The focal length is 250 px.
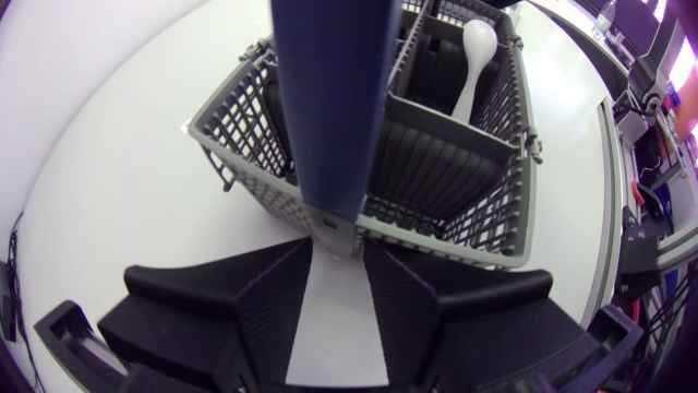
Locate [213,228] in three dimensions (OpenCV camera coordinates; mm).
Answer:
(-109, 44, 193)

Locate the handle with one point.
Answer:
(333,223)

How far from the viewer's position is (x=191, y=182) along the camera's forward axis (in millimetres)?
213

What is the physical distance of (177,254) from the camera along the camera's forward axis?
0.595 ft

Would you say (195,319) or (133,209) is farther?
(133,209)

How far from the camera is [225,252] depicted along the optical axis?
184 millimetres

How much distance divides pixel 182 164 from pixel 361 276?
20.8 centimetres

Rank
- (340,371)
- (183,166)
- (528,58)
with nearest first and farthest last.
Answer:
(340,371) → (183,166) → (528,58)

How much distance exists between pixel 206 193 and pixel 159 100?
0.19m

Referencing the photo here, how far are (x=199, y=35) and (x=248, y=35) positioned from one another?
121 millimetres

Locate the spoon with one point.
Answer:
(477,49)

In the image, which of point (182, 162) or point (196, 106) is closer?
point (182, 162)

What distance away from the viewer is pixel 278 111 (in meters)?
0.15

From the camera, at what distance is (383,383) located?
13.6 cm

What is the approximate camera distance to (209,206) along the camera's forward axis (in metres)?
0.20

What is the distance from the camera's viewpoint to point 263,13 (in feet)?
1.19

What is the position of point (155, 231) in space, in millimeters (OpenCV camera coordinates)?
(-180, 53, 190)

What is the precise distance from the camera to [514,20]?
0.34 metres

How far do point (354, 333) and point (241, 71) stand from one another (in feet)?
0.62
